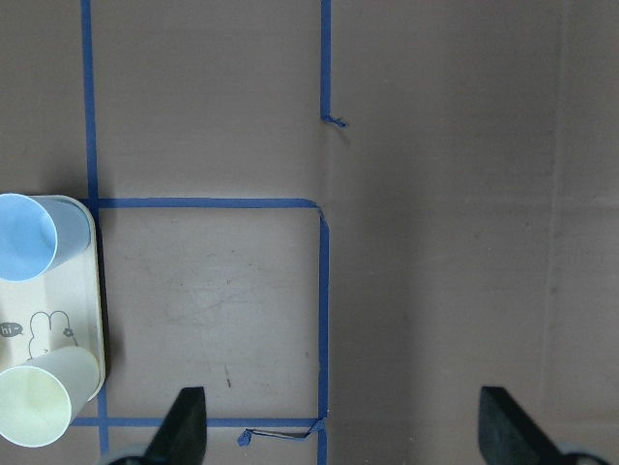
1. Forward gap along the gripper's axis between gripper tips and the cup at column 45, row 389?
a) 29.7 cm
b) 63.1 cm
a
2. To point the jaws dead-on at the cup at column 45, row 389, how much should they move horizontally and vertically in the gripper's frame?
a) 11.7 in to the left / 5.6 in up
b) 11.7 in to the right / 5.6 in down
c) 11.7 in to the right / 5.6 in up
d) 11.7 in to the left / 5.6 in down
d
